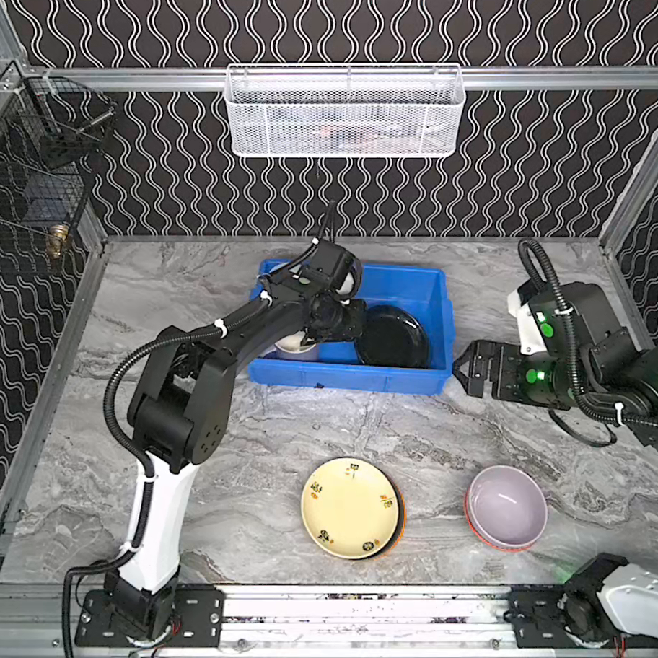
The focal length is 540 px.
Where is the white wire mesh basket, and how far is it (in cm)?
(410, 118), 96.3 cm
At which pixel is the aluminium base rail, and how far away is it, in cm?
(211, 621), 75.1 cm
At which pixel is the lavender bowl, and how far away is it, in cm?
(506, 507), 83.1 cm
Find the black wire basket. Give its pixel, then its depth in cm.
(19, 205), 95.0 cm
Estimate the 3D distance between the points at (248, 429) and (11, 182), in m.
0.605
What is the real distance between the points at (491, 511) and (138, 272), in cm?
83.5
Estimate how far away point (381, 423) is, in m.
0.946
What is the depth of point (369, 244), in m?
1.225
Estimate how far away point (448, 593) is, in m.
0.784
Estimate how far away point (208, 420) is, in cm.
55.6
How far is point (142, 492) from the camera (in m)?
0.601
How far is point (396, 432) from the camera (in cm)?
93.4
